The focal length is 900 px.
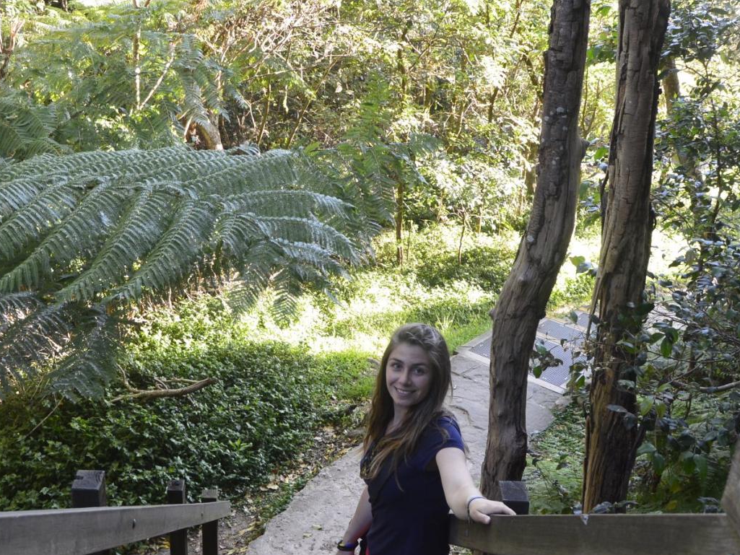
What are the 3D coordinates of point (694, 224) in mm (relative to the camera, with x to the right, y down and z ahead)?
(2078, -348, 6004)

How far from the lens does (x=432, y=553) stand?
9.74 feet

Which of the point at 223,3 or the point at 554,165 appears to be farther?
the point at 223,3

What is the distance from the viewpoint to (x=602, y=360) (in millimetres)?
4175

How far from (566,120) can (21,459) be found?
18.5 ft

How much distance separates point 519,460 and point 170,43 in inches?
154

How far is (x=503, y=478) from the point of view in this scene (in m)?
4.19

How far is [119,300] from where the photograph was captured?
333 centimetres

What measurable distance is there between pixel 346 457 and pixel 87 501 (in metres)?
6.81

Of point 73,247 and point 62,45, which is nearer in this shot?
point 73,247

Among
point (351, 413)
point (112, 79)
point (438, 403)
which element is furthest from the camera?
point (351, 413)

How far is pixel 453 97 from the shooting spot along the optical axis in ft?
50.8

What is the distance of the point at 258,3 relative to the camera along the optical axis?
466 inches

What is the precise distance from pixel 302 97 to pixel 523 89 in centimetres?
468

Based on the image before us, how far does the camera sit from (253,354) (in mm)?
10457

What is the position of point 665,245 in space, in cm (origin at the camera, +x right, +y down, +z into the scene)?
(535, -60, 1696)

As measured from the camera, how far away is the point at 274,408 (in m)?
9.57

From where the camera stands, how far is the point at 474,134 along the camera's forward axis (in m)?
15.5

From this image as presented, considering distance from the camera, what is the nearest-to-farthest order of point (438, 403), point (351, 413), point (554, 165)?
point (438, 403), point (554, 165), point (351, 413)

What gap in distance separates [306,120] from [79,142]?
9.25m

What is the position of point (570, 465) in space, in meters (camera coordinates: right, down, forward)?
(1.61, 1.52, 7.55)

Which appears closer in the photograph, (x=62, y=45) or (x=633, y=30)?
(x=633, y=30)

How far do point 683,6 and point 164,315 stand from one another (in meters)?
6.41
